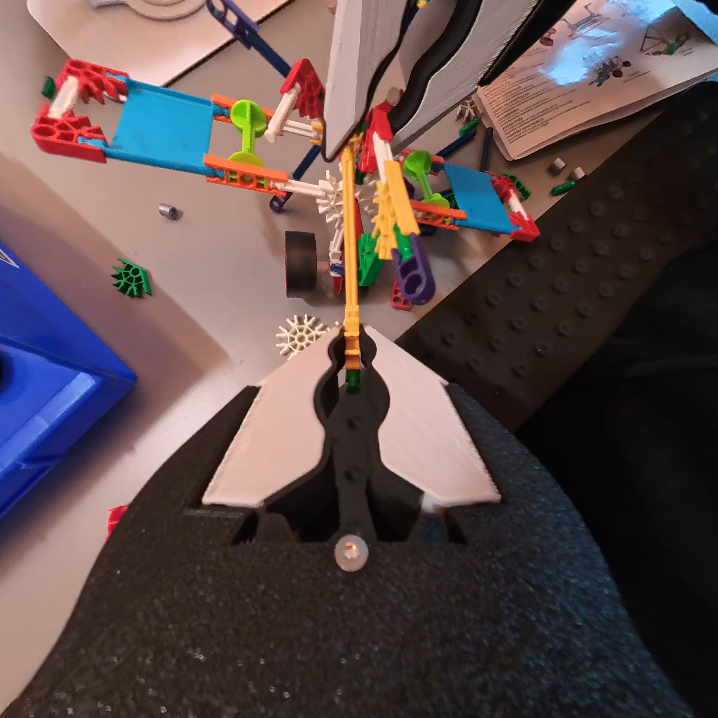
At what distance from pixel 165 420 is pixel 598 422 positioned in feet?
0.92

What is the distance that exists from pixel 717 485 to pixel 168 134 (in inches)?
11.23

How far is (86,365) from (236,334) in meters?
0.09

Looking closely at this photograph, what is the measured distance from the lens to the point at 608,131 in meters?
0.26

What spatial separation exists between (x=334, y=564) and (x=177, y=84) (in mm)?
386

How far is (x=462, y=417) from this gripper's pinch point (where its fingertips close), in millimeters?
81

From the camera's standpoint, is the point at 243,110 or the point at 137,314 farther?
the point at 137,314

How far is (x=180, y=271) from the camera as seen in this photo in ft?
0.78

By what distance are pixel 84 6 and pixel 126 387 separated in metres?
0.37

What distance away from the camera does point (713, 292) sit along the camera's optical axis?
0.16 metres

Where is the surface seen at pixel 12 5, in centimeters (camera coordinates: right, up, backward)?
(-32.2, 32.9, -28.0)

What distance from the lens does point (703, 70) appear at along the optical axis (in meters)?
0.24

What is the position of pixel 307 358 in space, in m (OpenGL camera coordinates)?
(-0.018, 0.000, -0.108)

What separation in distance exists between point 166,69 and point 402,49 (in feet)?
0.80

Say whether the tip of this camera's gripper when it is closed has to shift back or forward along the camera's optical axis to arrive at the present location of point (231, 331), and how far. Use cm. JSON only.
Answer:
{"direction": "forward", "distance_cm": 7.7}

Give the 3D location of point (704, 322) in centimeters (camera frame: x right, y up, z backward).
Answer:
(17.3, 1.8, -15.1)

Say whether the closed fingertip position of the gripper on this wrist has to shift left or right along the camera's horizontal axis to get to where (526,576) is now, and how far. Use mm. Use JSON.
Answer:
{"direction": "right", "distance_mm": 27}

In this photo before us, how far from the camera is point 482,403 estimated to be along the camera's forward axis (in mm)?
201

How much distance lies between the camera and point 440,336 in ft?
0.69

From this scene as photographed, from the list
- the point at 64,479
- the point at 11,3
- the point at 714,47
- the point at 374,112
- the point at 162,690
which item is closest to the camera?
the point at 162,690

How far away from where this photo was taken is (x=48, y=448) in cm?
17.4

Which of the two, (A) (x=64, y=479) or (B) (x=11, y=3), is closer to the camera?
(A) (x=64, y=479)

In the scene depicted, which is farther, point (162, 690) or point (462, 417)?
point (462, 417)

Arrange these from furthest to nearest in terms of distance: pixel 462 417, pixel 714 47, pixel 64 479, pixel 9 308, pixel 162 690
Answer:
pixel 714 47 → pixel 64 479 → pixel 9 308 → pixel 462 417 → pixel 162 690

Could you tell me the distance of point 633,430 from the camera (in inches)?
6.18

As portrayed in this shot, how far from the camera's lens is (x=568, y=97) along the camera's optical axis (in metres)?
0.24

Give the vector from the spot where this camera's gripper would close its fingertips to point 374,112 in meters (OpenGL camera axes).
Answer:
(0.007, 0.092, 0.020)
